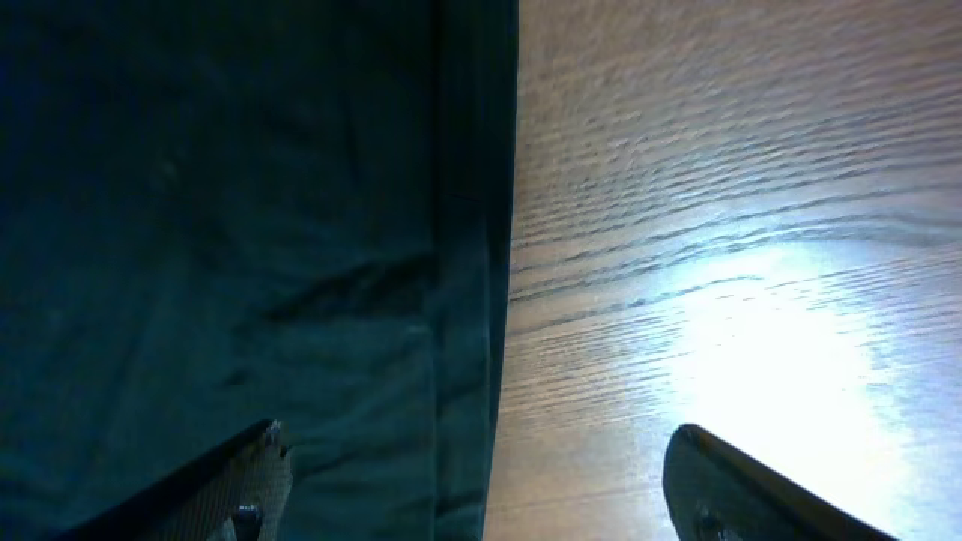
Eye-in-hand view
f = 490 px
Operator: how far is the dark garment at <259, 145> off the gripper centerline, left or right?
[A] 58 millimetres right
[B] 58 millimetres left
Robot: [B]
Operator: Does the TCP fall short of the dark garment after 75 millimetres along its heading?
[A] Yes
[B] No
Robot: [B]
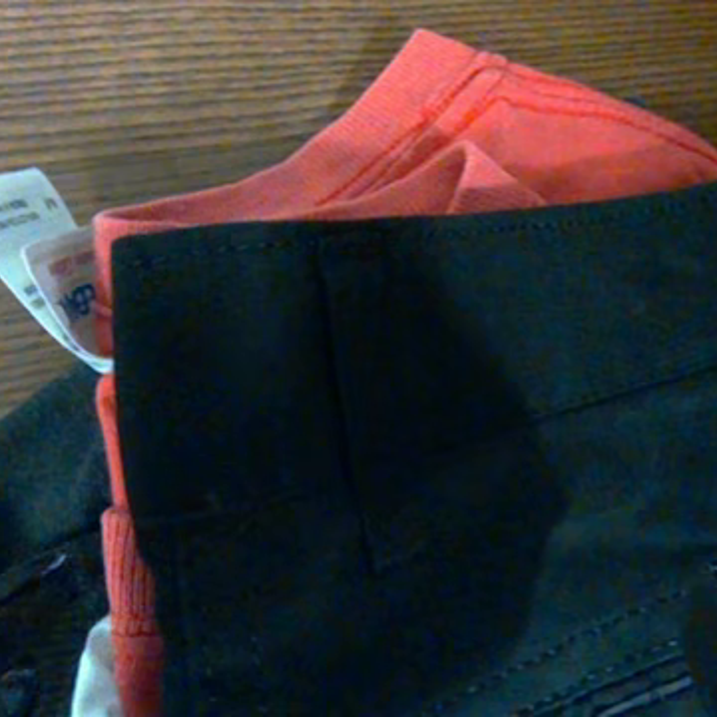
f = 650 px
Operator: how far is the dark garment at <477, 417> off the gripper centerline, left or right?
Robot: 17 millimetres right
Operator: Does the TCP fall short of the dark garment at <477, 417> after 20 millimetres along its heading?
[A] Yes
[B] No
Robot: [A]
